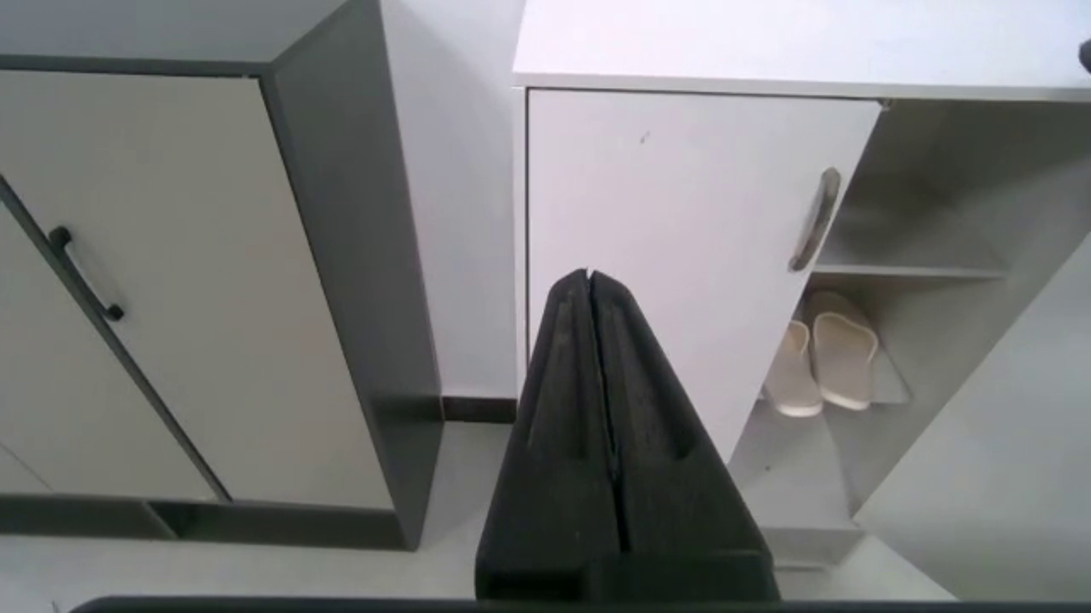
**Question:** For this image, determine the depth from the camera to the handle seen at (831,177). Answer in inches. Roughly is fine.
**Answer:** The camera is 16 in from the handle seen at (831,177).

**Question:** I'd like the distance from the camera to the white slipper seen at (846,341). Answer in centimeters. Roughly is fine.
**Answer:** The depth is 76 cm.

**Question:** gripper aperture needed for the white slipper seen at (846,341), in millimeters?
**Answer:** 90 mm or so.

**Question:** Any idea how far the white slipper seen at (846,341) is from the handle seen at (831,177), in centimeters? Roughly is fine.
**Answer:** It's about 43 cm.

